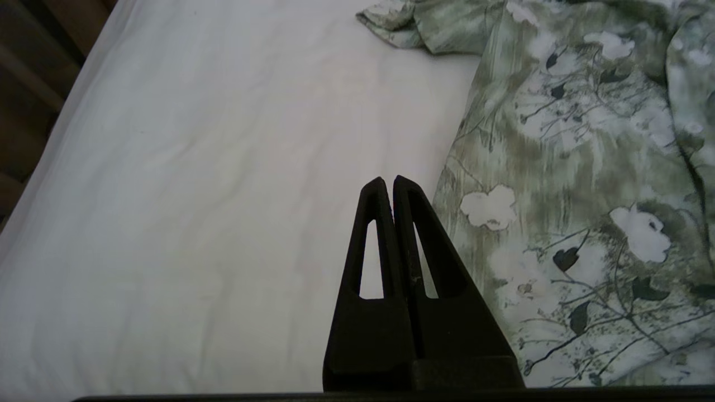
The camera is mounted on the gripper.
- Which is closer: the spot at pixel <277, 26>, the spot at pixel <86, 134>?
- The spot at pixel <86, 134>.
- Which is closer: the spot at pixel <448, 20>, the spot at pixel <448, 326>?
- The spot at pixel <448, 326>.
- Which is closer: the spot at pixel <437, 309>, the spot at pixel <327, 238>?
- The spot at pixel <437, 309>.
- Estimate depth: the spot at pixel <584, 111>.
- 33.5 cm.
